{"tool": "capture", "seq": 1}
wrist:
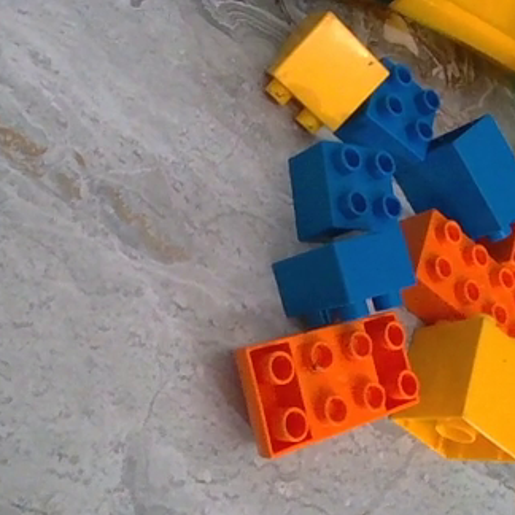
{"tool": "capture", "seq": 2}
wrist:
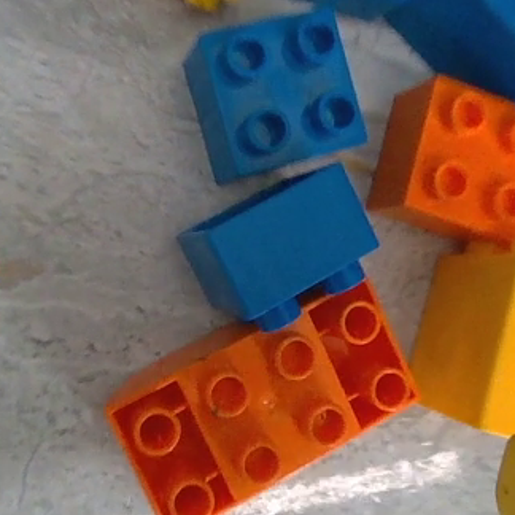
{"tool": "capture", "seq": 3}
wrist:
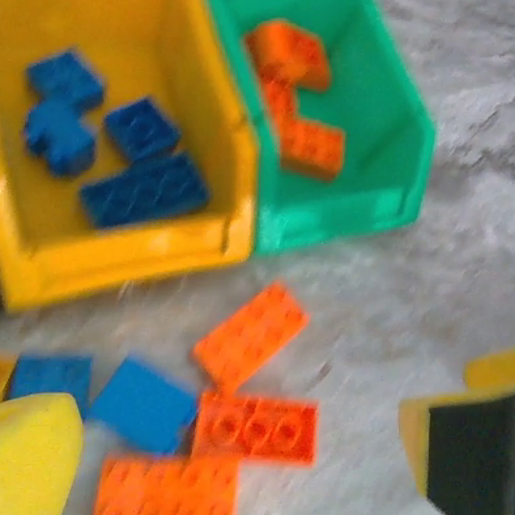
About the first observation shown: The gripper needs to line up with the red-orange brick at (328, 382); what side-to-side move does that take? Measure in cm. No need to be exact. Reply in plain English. Roughly 4 cm to the right for the red-orange brick at (328, 382).
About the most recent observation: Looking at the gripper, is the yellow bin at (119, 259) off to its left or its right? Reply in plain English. Left for the yellow bin at (119, 259).
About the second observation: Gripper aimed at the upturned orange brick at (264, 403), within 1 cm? no
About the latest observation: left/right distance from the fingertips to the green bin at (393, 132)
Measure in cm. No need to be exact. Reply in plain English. For the green bin at (393, 132): 4 cm to the right.
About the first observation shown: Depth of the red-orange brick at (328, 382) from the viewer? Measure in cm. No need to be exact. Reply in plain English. About 19 cm from the camera.
